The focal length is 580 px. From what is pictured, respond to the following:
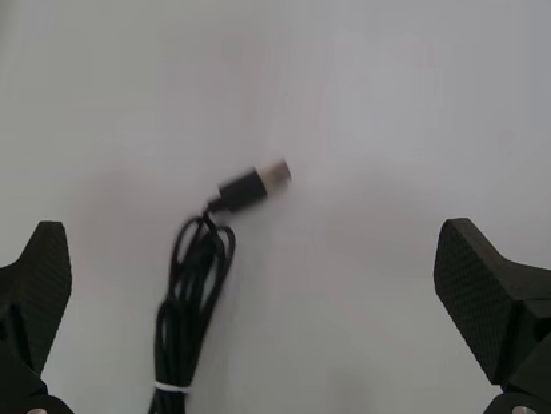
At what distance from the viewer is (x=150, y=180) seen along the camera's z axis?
0.836ft

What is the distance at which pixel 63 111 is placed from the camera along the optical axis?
263mm

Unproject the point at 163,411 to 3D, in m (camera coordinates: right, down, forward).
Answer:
(-0.043, 0.078, 0.217)

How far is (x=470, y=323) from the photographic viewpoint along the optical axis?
0.463 ft

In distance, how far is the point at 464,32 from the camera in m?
0.272

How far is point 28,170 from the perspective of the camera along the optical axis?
256mm

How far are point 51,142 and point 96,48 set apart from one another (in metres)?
0.051

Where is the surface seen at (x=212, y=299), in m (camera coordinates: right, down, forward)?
(-0.026, 0.037, 0.232)

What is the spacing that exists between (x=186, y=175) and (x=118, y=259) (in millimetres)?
47

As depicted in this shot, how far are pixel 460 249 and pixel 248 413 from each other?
12.4 centimetres

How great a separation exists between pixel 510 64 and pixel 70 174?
0.203 meters

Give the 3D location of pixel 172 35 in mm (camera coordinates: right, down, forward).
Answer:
(-50, -82, 273)

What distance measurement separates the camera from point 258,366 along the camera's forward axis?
0.235 meters

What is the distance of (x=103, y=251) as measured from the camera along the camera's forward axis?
0.810ft

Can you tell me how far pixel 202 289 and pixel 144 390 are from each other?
4.8 cm

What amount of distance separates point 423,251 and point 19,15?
22.2 cm

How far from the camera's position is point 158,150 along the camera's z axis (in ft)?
0.847

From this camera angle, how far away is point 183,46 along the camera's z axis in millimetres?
271
